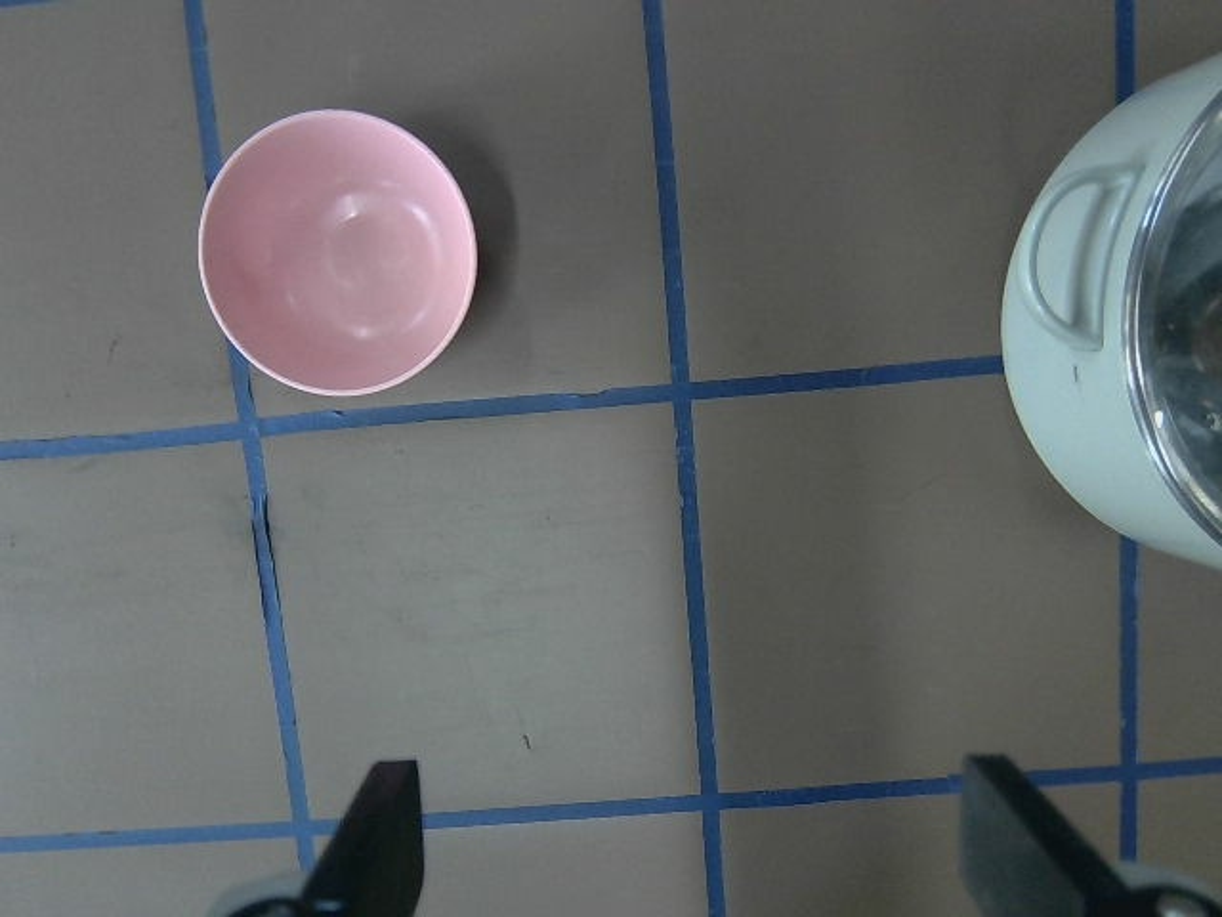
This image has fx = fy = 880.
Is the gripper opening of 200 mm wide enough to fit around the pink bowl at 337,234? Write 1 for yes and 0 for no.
1
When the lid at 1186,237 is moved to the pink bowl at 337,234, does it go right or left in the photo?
Left.
